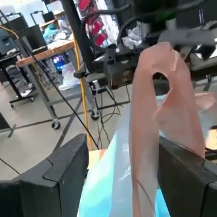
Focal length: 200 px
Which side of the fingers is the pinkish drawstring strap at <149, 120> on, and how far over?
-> 12 mm right
